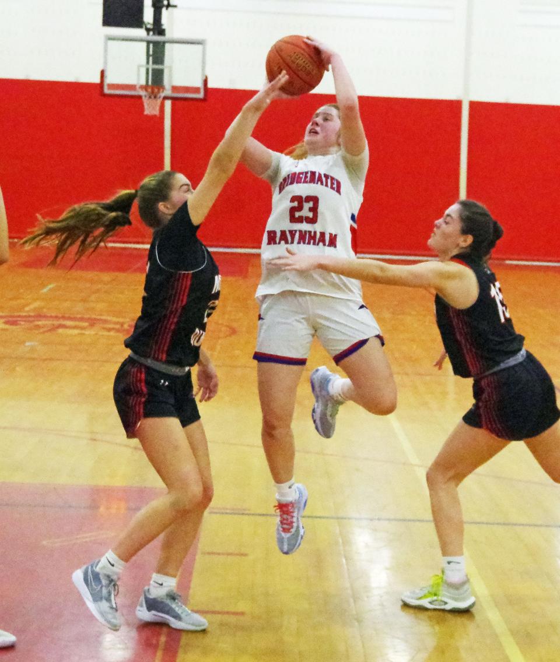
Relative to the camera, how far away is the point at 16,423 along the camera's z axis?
20.6ft

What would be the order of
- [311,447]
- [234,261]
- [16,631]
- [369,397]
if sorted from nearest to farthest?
[16,631]
[369,397]
[311,447]
[234,261]

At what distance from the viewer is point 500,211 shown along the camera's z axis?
1573 cm

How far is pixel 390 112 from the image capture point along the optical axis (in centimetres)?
1542

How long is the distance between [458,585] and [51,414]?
3678 millimetres

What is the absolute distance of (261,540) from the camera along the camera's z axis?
4.46 m

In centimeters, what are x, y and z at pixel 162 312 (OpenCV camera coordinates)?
(-45, -7, 349)

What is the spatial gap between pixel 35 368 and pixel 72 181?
8.35 meters

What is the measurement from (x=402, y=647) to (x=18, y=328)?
22.6 ft

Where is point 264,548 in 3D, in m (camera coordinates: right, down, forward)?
(-0.07, 1.04, 4.37)

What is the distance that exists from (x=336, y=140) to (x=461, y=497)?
212 centimetres

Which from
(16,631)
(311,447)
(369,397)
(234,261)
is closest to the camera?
(16,631)

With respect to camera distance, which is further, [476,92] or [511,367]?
[476,92]

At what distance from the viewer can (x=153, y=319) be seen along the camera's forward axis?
351cm

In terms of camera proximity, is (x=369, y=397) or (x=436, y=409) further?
(x=436, y=409)

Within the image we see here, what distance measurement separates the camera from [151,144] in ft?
51.1

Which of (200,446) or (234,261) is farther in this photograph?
(234,261)

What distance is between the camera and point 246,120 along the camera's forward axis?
340 centimetres

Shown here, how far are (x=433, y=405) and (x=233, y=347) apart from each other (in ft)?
7.99

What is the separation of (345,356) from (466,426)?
2.48ft

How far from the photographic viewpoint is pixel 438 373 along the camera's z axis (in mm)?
8281

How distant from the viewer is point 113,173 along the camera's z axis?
1564 centimetres

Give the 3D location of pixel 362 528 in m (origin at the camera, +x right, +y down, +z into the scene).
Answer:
(0.42, 1.00, 4.62)
